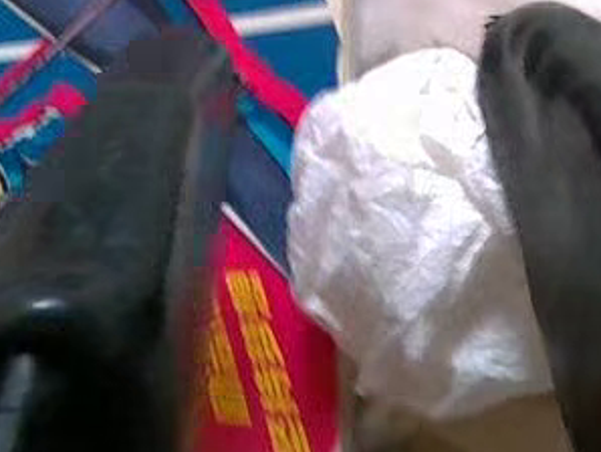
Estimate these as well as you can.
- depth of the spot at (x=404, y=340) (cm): 10
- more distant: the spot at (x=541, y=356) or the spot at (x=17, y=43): spot at (x=17, y=43)
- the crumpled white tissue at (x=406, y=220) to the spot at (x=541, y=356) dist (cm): 2
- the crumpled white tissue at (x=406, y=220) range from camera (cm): 10
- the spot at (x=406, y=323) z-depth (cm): 9
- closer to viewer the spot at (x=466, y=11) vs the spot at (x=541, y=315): spot at (x=541, y=315)
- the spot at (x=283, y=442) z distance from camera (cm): 11
